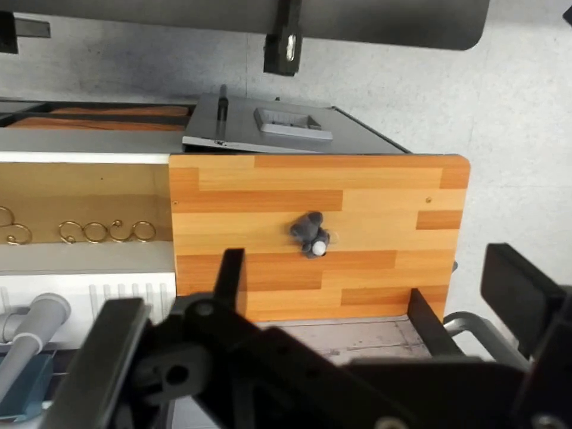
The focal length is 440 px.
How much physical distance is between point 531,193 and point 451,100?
0.38m

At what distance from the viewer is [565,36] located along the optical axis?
3.541 ft

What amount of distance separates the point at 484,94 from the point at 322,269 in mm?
783

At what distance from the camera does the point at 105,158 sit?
1.781 feet

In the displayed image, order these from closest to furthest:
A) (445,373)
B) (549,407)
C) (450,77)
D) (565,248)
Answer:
(549,407)
(445,373)
(450,77)
(565,248)

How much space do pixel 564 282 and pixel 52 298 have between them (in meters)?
1.43

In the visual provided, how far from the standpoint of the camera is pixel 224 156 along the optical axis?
55.0 cm

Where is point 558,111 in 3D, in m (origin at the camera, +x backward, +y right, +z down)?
(-1.151, 0.726, -0.274)

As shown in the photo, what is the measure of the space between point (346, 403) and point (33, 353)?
0.56 meters

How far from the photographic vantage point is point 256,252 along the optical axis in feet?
1.97

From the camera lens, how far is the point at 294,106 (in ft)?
3.27

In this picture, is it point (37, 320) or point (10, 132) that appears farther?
point (10, 132)

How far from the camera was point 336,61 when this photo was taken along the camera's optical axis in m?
1.07

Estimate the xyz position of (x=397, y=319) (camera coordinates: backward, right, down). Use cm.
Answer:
(-65.7, 16.8, 15.9)

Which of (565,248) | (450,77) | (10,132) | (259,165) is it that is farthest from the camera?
(565,248)

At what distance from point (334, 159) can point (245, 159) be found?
4.51 inches

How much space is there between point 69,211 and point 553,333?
67.7 centimetres

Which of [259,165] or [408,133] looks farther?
[408,133]

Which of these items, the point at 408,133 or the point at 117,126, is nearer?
the point at 117,126

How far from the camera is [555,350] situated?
0.292ft

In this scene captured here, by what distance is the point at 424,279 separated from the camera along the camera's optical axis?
0.64 m

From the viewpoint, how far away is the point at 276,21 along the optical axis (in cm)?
36.7

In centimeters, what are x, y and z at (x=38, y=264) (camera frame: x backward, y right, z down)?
(-62.1, -34.7, 7.0)
